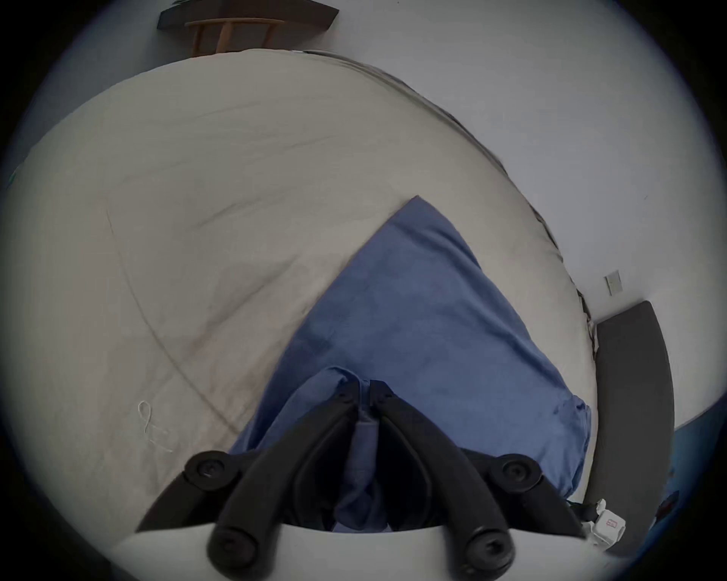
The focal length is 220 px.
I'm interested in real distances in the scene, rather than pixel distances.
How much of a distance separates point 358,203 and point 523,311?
0.260 m

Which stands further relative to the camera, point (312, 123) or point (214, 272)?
point (312, 123)

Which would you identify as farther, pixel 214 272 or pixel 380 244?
pixel 380 244

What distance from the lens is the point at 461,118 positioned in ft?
2.165

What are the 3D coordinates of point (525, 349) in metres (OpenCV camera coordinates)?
(0.174, 0.063, 0.183)

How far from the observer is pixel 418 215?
0.613ft

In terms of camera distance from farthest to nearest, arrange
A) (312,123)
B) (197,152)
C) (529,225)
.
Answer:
(529,225) > (312,123) > (197,152)

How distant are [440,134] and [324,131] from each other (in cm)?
38.0

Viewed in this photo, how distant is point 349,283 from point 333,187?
0.082 metres

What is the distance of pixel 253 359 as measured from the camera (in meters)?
0.090

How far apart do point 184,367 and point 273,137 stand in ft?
0.628

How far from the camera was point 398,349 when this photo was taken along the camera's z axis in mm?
141

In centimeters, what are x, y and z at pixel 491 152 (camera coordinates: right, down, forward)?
(55.4, -60.6, 70.2)

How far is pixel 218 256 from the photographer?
98 mm

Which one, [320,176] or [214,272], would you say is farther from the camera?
[320,176]

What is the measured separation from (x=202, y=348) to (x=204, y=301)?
0.91 inches

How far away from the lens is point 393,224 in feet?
0.569

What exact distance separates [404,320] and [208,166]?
0.183m

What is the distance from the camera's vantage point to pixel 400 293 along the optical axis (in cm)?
15.3

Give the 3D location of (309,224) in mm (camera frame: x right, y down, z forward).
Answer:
(-36, -43, 133)

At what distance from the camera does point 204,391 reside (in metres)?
0.073

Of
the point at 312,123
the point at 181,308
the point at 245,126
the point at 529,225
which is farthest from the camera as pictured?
the point at 529,225

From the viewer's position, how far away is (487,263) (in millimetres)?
235
